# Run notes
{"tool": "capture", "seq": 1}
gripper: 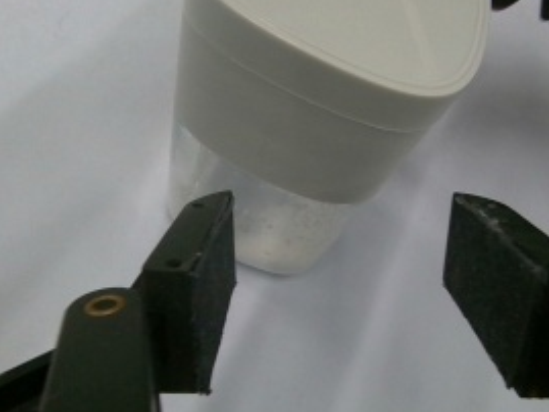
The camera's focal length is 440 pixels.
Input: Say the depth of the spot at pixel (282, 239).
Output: 15.9 centimetres
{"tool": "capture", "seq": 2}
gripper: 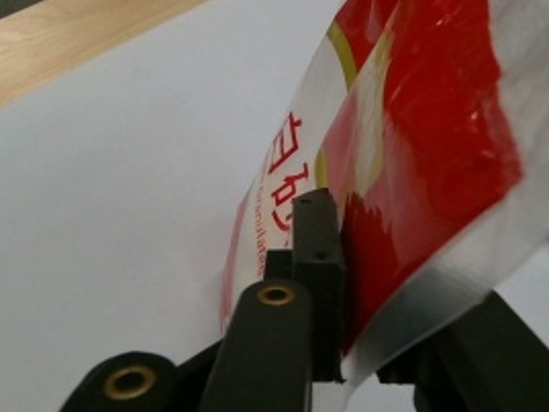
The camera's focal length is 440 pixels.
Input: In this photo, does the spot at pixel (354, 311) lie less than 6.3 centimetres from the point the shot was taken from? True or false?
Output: False
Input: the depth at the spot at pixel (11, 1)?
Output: 125.4 centimetres
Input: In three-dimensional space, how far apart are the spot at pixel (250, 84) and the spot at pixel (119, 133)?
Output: 9.5 centimetres
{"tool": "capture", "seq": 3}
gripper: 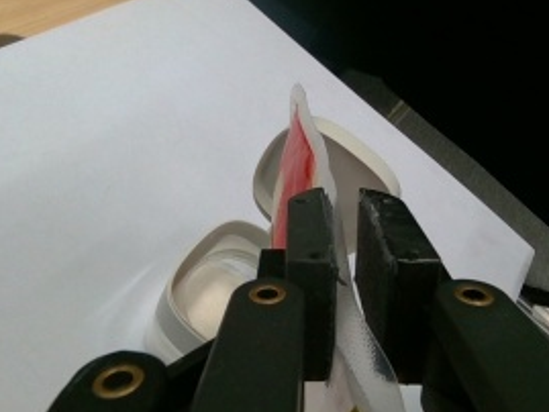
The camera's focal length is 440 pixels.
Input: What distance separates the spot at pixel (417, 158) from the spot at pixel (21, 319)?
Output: 40.2 centimetres
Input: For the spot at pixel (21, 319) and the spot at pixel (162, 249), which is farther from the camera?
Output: The spot at pixel (162, 249)
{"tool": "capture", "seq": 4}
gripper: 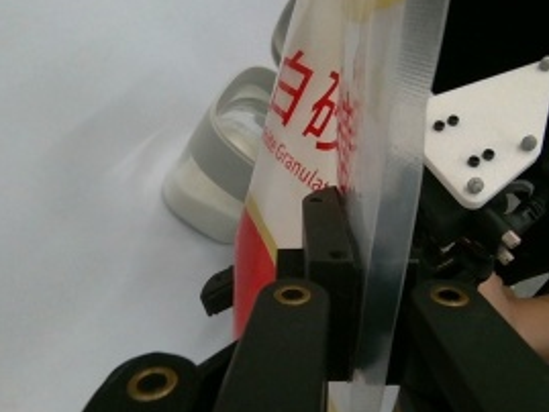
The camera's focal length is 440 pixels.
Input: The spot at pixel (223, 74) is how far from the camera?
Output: 40.3 centimetres
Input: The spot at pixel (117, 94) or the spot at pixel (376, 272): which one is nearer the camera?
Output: The spot at pixel (376, 272)
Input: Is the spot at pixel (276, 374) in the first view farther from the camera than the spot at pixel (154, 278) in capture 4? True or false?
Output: False
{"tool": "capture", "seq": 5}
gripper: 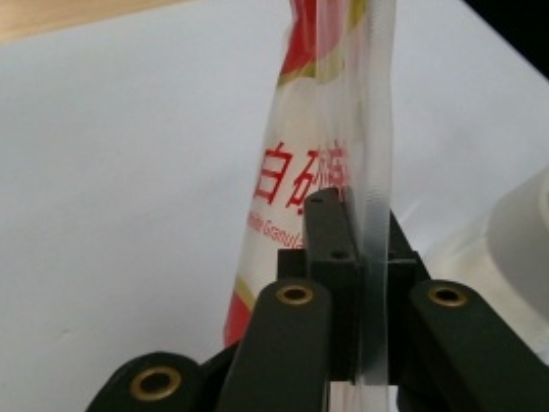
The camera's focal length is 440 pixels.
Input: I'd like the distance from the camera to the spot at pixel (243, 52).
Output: 32.4 centimetres
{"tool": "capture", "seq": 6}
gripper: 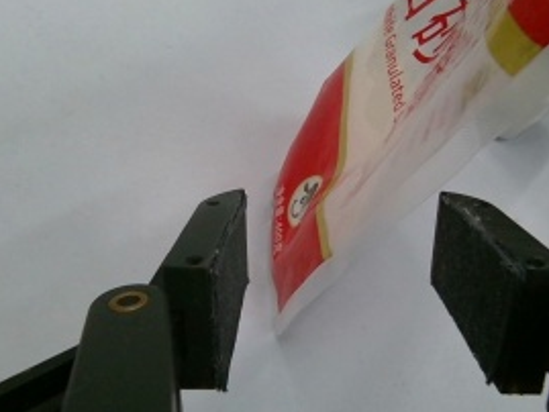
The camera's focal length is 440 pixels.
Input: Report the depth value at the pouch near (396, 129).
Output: 12.7 centimetres
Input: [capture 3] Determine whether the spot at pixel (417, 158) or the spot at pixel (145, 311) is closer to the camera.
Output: The spot at pixel (145, 311)
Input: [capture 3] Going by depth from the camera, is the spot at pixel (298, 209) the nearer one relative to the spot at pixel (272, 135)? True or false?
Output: True
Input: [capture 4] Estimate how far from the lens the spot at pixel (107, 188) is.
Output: 31.0 centimetres
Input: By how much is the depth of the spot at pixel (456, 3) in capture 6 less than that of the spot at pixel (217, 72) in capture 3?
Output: 31.3 centimetres
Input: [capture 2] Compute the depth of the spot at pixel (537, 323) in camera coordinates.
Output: 26.1 centimetres
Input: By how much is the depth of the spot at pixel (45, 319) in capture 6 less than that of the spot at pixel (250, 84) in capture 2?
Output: 15.3 centimetres
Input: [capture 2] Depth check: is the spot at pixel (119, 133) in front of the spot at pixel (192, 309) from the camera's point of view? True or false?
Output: False
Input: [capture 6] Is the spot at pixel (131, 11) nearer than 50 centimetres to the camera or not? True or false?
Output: True
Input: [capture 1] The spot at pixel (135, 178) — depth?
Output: 19.6 centimetres
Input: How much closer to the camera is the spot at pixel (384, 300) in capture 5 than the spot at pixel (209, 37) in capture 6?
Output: 18.0 centimetres
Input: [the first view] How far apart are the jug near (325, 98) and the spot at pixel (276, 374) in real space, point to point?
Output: 11.4 centimetres
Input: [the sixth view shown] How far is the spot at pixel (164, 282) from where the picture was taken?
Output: 7.8 centimetres
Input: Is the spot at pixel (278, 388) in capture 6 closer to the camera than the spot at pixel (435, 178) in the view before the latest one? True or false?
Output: True
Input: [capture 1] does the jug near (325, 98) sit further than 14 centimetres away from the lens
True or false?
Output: False
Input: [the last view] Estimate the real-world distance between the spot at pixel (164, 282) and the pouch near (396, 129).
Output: 8.2 centimetres
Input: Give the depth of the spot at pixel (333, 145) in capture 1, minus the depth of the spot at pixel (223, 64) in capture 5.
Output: -20.4 centimetres
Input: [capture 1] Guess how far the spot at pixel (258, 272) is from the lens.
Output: 18.7 centimetres
